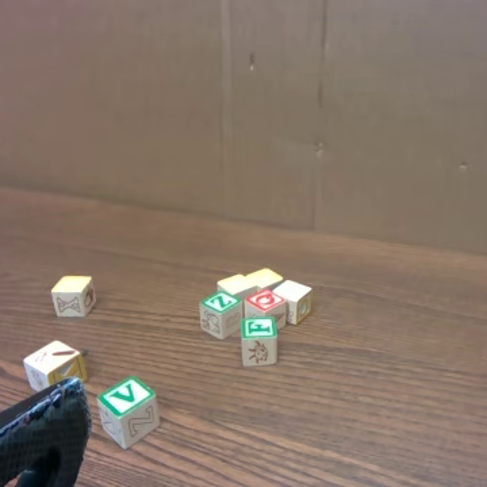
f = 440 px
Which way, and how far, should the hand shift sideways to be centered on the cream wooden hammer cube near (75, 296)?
Left: 22.3 cm.

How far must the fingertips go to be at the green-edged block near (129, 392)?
25.7 cm.

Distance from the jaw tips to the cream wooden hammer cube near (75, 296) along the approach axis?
29.8 cm.

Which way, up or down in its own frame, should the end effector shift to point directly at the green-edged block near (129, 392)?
Down.

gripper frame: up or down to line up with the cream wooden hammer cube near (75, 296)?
Down.

